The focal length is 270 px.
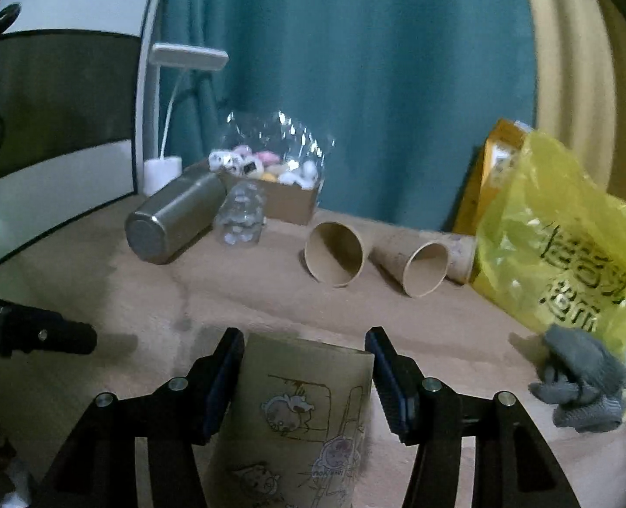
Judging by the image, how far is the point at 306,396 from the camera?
0.258 feet

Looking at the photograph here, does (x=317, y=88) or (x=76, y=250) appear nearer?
(x=76, y=250)

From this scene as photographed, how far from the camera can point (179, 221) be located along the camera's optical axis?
0.921ft

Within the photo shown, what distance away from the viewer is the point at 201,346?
0.628 ft

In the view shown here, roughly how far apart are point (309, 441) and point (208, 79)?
598 mm

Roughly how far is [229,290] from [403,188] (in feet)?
1.272

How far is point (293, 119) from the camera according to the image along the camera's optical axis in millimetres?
474

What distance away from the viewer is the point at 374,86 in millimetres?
430

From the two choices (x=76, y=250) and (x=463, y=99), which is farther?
(x=463, y=99)

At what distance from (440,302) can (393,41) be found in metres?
0.465

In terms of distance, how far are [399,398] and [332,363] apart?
0.086 feet

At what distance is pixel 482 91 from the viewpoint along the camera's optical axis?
1.163 feet

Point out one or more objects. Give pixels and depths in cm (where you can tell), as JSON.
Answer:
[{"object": "grey cloth", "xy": [578, 382]}, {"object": "yellow bag", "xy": [565, 260]}, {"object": "steel bottle", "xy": [173, 226], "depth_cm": 27.1}, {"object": "tan paper cup", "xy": [295, 439], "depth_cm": 7.4}]

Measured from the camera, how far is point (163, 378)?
0.510ft

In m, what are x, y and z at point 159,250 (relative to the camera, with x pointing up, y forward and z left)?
(0.005, 0.265, 0.172)

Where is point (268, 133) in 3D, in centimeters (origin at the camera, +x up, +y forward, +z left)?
(22.6, 46.0, 8.2)

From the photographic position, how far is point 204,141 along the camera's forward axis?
516 millimetres
